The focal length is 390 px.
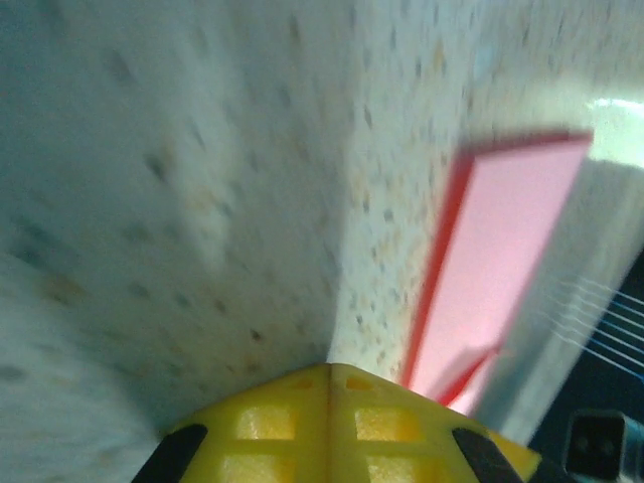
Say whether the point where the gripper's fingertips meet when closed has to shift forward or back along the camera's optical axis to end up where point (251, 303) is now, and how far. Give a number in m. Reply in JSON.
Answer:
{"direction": "back", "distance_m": 0.025}

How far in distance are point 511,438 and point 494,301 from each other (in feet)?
1.108

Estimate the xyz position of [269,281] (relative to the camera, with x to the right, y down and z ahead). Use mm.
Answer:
(-9, 7, 69)

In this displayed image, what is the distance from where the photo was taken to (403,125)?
7.7cm

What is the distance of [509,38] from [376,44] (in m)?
0.048

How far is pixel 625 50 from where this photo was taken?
0.511 feet

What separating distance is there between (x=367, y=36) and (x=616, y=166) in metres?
0.242

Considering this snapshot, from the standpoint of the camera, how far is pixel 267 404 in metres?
0.072

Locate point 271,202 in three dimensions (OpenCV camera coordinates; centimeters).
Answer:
(-0.8, -0.6, 6.2)

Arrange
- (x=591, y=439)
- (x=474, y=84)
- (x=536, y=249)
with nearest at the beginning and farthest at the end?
(x=474, y=84), (x=536, y=249), (x=591, y=439)

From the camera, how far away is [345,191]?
0.073m

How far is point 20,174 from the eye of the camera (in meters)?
0.039

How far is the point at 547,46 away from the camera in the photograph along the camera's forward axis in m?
0.107

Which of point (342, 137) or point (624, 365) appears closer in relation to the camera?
point (342, 137)

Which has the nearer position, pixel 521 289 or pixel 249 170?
pixel 249 170

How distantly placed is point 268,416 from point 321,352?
0.070 feet

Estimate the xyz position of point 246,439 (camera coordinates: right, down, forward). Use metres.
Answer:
(-0.012, 0.032, 0.062)

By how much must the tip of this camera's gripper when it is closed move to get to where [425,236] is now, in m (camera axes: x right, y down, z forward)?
(0.025, -0.035, 0.008)

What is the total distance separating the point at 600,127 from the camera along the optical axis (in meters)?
0.176

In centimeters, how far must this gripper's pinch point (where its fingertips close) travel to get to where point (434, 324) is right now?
5.1

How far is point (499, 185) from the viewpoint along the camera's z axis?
4.79 inches

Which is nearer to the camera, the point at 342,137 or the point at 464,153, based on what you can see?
the point at 342,137

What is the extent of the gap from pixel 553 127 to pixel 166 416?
0.145 m

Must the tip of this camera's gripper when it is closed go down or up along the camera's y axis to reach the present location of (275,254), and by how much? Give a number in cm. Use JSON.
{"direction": "up", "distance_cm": 3.2}

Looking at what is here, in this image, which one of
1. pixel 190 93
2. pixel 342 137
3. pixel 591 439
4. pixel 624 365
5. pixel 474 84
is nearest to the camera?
pixel 190 93

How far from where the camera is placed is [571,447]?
0.260 meters

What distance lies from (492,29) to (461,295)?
0.275ft
